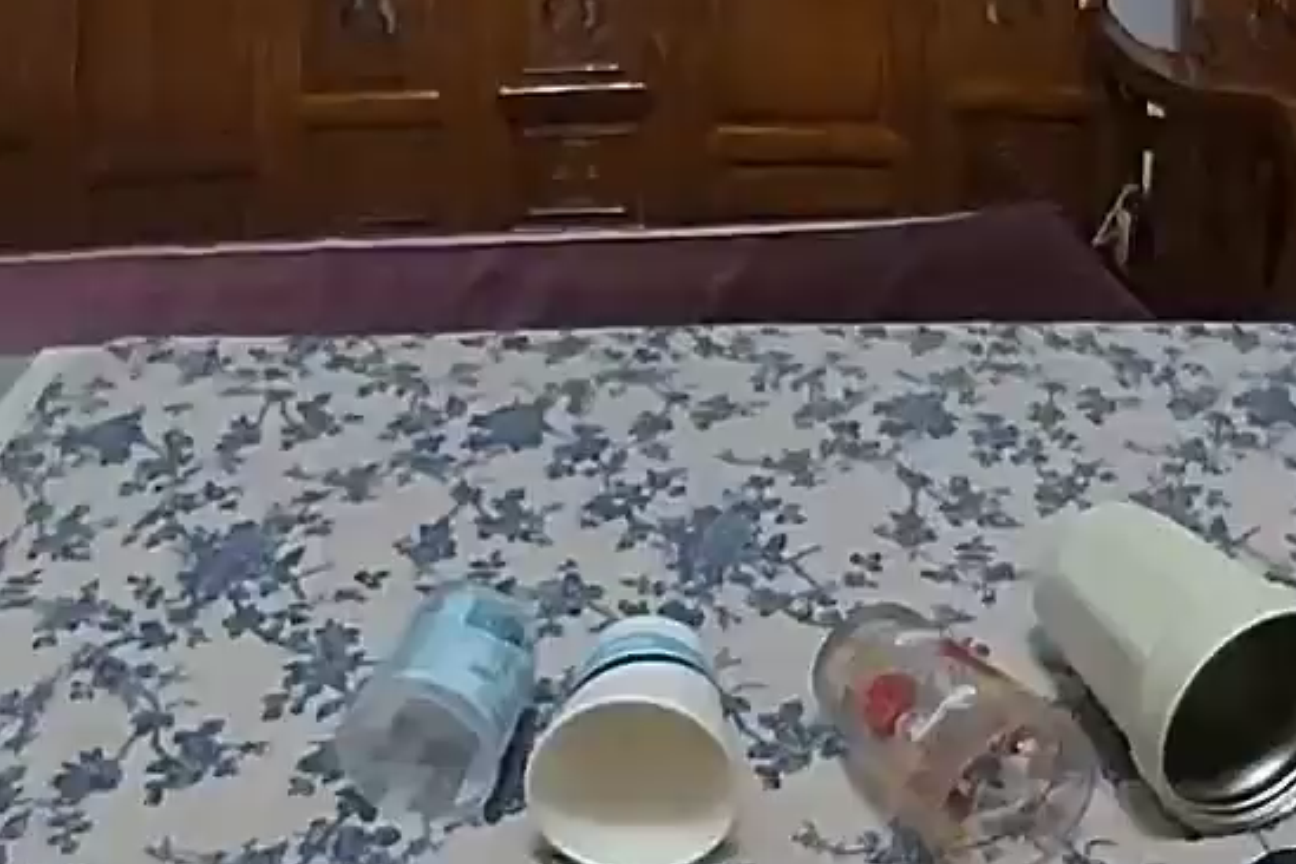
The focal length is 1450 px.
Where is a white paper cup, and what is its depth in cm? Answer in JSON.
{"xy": [631, 784], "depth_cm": 48.0}
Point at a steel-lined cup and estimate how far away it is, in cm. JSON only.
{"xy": [1115, 593], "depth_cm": 52.8}
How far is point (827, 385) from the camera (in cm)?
87.3
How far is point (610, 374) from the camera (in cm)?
88.5
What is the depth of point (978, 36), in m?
1.53
